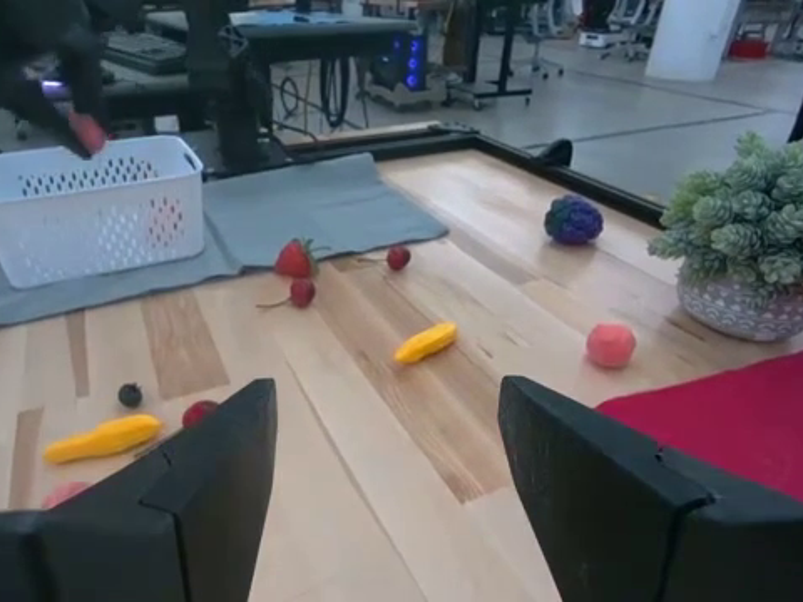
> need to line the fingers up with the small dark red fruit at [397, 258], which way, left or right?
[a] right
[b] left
a
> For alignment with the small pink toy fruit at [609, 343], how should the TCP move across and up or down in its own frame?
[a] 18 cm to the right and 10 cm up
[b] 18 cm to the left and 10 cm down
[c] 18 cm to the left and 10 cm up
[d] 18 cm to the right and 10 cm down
d
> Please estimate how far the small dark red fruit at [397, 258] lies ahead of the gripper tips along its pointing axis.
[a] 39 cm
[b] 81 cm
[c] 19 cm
a
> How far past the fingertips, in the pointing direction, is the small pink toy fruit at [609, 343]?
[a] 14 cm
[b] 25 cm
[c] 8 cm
b
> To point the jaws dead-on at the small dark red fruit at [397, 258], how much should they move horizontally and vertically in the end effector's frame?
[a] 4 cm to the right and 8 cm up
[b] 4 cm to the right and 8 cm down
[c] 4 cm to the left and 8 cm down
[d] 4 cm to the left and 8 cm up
b
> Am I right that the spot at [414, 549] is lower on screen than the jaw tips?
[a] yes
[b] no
a
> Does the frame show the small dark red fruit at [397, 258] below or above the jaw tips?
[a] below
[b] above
b
